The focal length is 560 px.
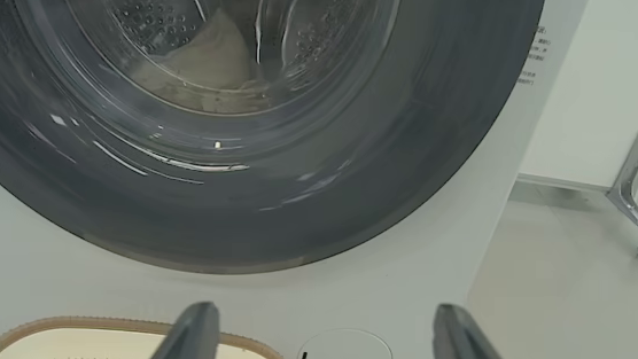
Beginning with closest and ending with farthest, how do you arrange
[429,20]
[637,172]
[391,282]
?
[429,20]
[391,282]
[637,172]

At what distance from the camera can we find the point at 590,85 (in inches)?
46.40

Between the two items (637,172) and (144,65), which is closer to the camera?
(144,65)

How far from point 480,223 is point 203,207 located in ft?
0.846

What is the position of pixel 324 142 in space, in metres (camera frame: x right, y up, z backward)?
(0.004, 0.030, -0.474)

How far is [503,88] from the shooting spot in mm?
419

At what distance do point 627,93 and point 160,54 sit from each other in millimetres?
1048

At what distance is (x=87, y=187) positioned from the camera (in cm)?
47.5

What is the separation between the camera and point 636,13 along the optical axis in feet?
3.658

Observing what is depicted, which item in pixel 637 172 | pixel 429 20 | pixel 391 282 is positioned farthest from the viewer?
pixel 637 172

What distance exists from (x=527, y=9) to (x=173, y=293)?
0.416 m

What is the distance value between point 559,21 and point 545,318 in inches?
24.00

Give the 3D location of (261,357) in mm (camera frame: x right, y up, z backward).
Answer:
(-57, -175, -539)

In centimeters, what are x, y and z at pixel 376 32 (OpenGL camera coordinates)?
(4.5, 11.2, -44.6)

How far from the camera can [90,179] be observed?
474 millimetres

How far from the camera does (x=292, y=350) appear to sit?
61.4 cm

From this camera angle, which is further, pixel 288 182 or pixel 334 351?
pixel 334 351

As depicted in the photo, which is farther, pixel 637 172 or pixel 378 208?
pixel 637 172

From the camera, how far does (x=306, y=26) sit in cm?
46.9

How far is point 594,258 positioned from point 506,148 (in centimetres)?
76.1

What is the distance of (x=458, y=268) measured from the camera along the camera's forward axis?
1.832ft

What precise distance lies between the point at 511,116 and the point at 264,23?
0.221 m

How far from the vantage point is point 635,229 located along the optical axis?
50.25 inches
